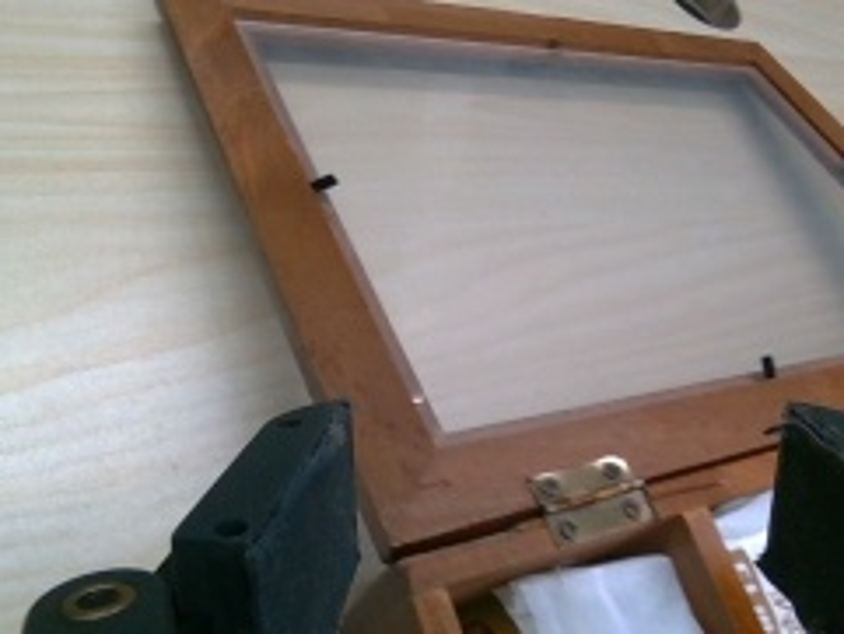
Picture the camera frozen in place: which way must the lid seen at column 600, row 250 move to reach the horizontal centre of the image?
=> left
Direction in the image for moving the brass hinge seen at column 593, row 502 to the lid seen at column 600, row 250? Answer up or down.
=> up
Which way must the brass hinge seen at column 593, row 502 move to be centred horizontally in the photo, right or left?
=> left
